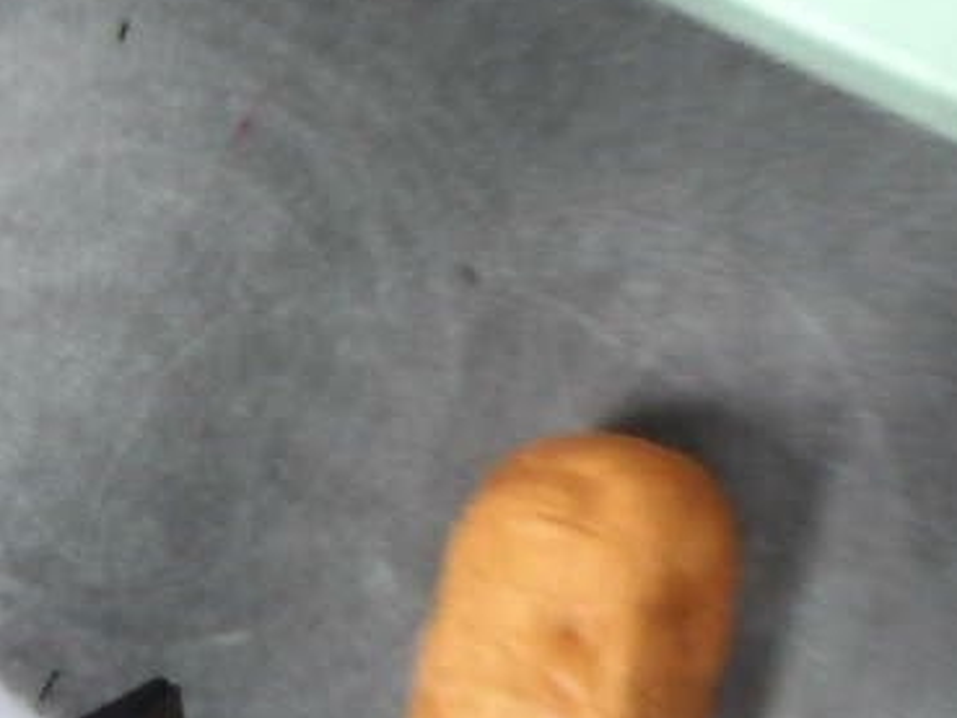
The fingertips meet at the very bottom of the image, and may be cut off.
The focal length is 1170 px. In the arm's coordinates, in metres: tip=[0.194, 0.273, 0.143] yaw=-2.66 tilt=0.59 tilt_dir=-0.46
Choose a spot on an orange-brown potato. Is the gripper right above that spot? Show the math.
Orange-brown potato: at (574, 680)
Going straight down, the gripper lands at: (812, 641)
Gap right in the image ≈ -0.029 m
Gap up in the image ≈ -0.004 m
Image right, in the arm's axes = (cos(yaw), sin(yaw)) = (cos(-2.66), sin(-2.66)) = (-0.886, -0.463)
Image up, in the arm's axes = (-sin(yaw), cos(yaw)) = (0.463, -0.886)
Move = gap right × image right + gap up × image up = -0.029 × (-0.886, -0.463) + (-0.004) × (0.463, -0.886) = (0.024, 0.017) m
New position = tip + move = (0.194, 0.273) + (0.024, 0.017) = (0.218, 0.290) m
Distance to move = √(0.024² + 0.017²) = 0.029 m
Lined up (within 0.02 m)? 0.029 ≥ 0.02, so no
